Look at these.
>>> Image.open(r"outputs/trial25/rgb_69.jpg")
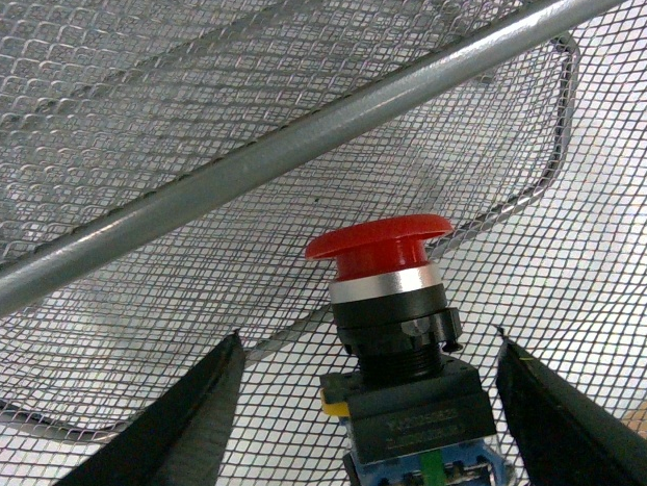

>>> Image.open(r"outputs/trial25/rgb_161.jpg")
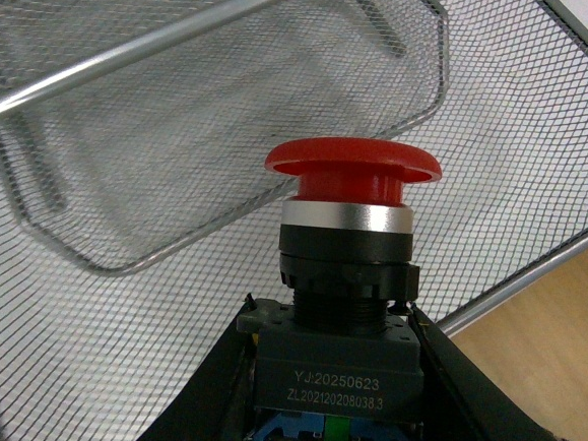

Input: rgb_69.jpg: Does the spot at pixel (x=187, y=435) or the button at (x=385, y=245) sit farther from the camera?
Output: button at (x=385, y=245)
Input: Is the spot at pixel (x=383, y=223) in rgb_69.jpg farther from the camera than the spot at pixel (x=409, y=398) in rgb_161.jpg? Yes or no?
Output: yes
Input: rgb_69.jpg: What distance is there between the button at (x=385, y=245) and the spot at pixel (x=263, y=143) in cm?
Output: 4.1
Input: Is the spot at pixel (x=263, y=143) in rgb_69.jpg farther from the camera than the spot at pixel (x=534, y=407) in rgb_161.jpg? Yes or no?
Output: no
